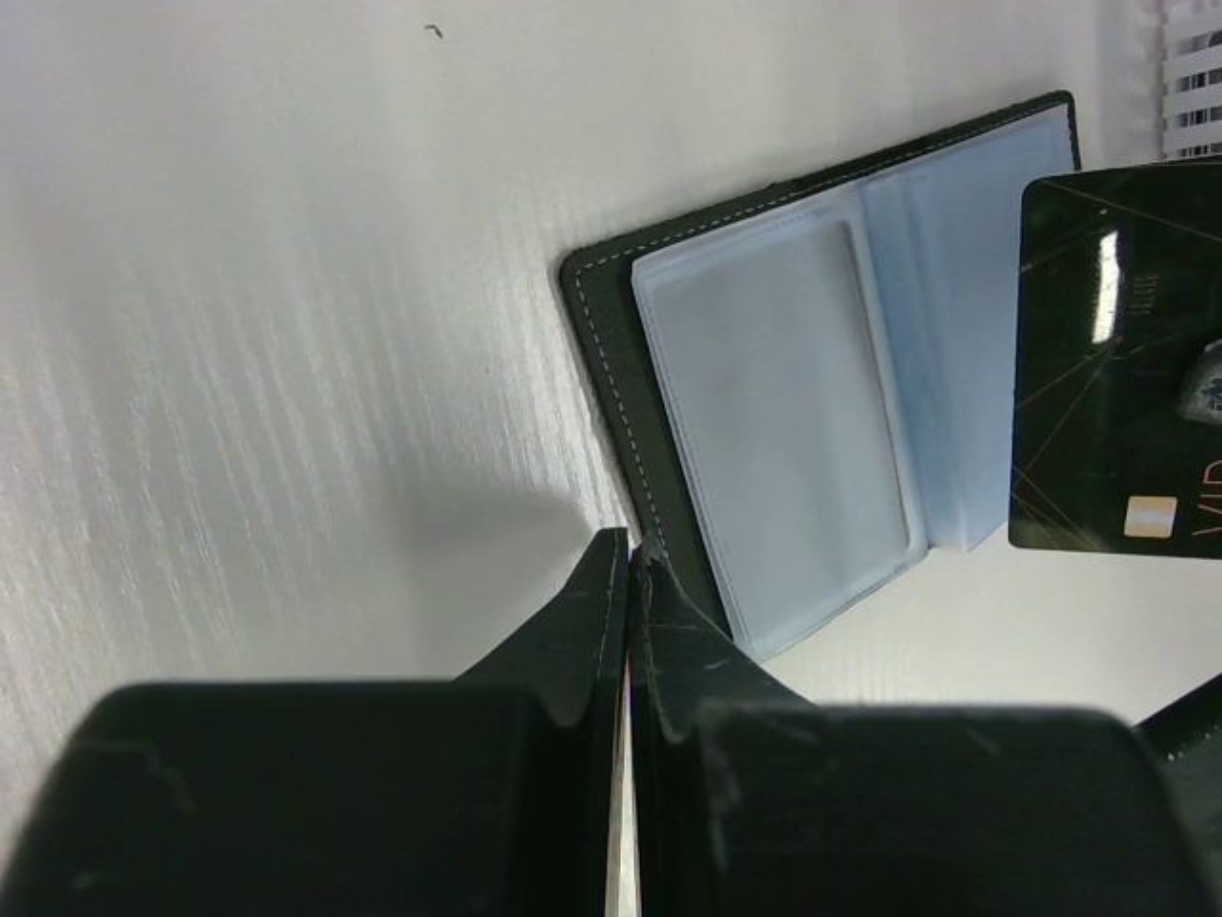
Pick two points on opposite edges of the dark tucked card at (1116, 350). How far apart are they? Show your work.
Real span ≈ 7.8 cm
Edges: (1116, 170), (1116, 551)
Span in the image = 551 - 170 = 381 px
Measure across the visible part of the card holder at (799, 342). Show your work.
Real span ≈ 10.1 cm
Edges: (810, 176), (932, 544)
Span in the image = sqrt((932 - 810)^2 + (544 - 176)^2) = 388 px
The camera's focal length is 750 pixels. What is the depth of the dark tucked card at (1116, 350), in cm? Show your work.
Distance from the camera = focal length * real span / span in the image = 750 * 7.8 / 381 = 15.4 cm
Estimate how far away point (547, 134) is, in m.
0.142
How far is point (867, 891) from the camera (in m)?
0.029
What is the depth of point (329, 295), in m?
0.130
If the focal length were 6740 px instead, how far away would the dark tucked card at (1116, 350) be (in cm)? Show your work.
Distance from the camera = focal length * real span / span in the image = 6740 * 7.8 / 381 = 138.0 cm
